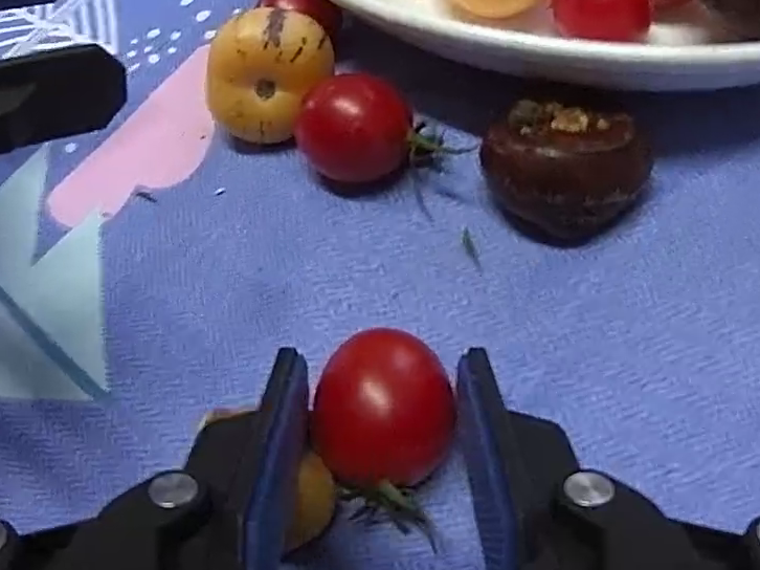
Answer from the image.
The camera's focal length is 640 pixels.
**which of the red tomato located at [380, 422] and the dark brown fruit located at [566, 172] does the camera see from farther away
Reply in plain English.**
Between the red tomato located at [380, 422] and the dark brown fruit located at [566, 172], the more distant from the lens is the dark brown fruit.

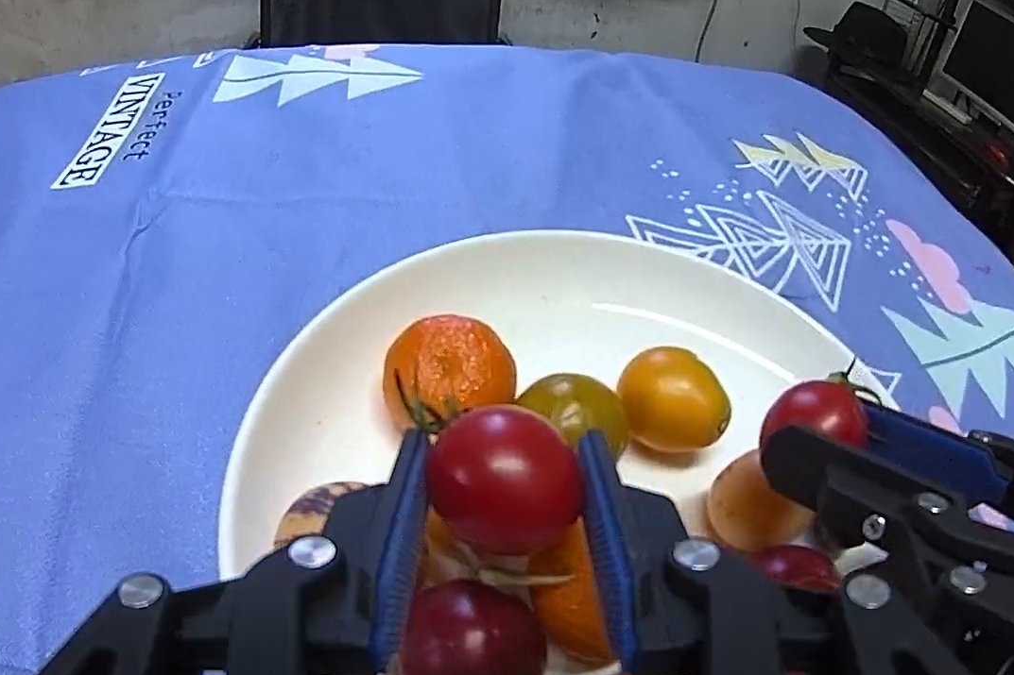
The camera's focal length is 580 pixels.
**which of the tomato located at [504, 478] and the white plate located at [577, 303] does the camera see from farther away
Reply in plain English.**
Between the tomato located at [504, 478] and the white plate located at [577, 303], the more distant from the lens is the white plate.

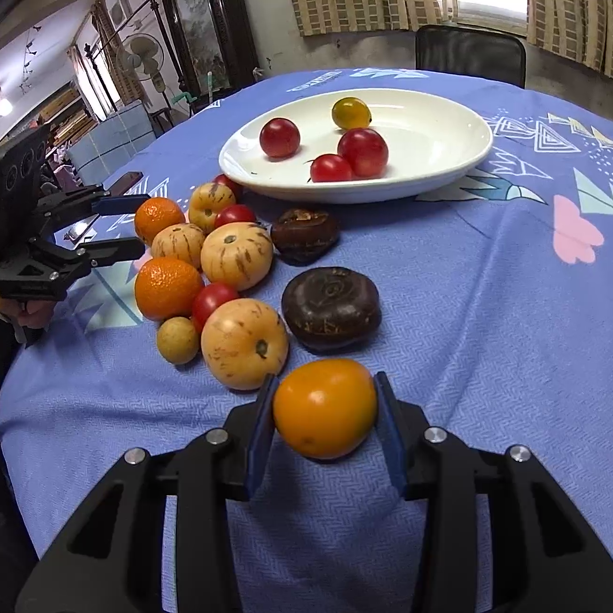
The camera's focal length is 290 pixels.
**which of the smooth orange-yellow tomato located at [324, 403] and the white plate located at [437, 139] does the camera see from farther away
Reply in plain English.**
Between the smooth orange-yellow tomato located at [324, 403] and the white plate located at [437, 139], the more distant from the lens is the white plate.

